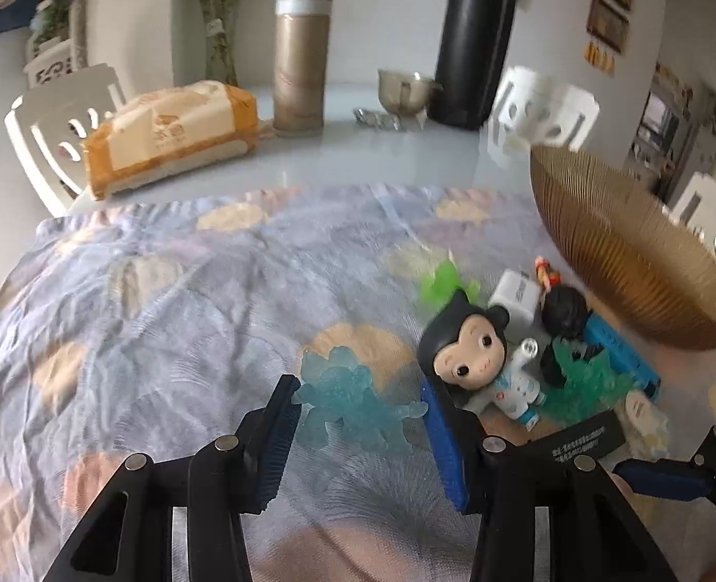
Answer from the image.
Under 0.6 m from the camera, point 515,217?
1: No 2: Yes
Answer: 2: Yes
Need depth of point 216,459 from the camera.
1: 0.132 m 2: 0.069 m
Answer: 2: 0.069 m
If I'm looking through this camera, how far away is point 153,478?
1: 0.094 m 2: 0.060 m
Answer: 2: 0.060 m
